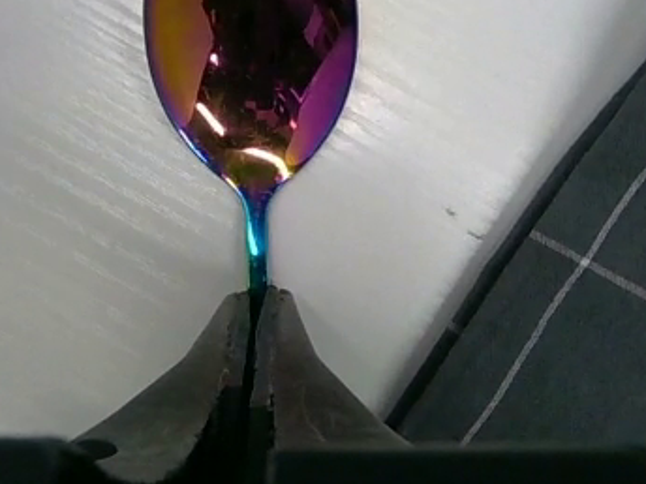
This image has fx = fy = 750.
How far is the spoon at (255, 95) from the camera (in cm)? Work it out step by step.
Real span ≈ 3.4 cm
Opposite edges: (158, 95), (346, 95)
Span in the image = 346 − 158 = 188 px
Distance = focal length × real span / span in the image = 750 × 3.4 / 188 = 13.6 cm
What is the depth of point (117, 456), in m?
0.073
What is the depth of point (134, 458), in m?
0.072
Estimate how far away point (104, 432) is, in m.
0.083
